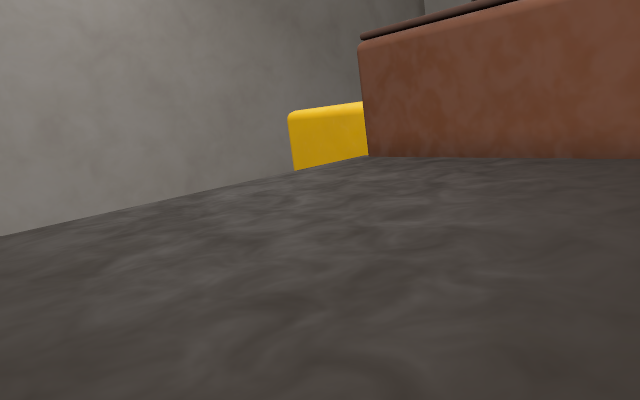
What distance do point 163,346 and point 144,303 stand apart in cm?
7.8

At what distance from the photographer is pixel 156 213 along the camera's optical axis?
0.682 meters

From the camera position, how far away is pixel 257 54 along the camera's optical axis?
2.480 m

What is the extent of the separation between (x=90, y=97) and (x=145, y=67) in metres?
0.264

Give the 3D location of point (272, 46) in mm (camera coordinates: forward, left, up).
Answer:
(2527, 236, 762)

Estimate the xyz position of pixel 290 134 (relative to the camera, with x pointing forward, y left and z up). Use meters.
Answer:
(1.661, 0.096, 0.214)

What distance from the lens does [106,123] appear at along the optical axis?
2.087 m

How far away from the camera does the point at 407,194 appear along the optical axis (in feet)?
1.932

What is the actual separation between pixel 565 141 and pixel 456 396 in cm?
58.2

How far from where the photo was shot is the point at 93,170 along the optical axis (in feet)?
6.791

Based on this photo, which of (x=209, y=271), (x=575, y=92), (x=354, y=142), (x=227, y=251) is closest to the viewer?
(x=209, y=271)

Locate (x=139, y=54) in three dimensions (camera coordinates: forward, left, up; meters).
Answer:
(2.145, 0.761, 0.613)

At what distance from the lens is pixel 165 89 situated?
2.222 meters

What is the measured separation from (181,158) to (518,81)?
1811mm

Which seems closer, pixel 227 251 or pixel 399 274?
pixel 399 274

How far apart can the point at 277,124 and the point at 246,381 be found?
7.884 feet

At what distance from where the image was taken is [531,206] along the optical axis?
1.517 feet

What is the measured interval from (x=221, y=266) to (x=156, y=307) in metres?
0.079

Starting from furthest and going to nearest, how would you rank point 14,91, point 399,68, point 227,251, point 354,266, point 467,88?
point 14,91
point 399,68
point 467,88
point 227,251
point 354,266

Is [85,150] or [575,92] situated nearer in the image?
[575,92]

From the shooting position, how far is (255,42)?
2469 millimetres

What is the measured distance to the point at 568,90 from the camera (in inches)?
26.23

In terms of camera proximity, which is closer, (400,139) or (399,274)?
(399,274)
